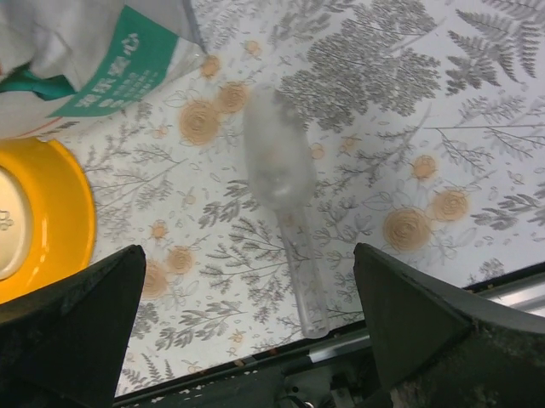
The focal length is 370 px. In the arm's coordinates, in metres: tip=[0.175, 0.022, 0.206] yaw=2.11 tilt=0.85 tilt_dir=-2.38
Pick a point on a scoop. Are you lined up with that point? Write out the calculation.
Scoop: pixel (280, 166)
Where the gripper would land if lowered vertically: (304, 217)
Offset right in the picture: about -0.022 m
Offset up in the picture: about 0.048 m
Picture right, in the arm's axes = (cos(yaw), sin(yaw)) = (cos(2.11), sin(2.11)) = (-0.513, 0.858)
Picture up, in the arm's axes = (-sin(yaw), cos(yaw)) = (-0.858, -0.513)
Move = offset right * picture right + offset up * picture up = -0.022 * (-0.513, 0.858) + 0.048 * (-0.858, -0.513) = (-0.030, -0.043) m
Goal = tip + move = (0.175, 0.022) + (-0.030, -0.043) = (0.145, -0.021) m
Distance to move = sqrt((-0.030)^2 + (-0.043)^2) = 0.052 m
Lined up (within 0.02 m)? 0.052 >= 0.02, so no
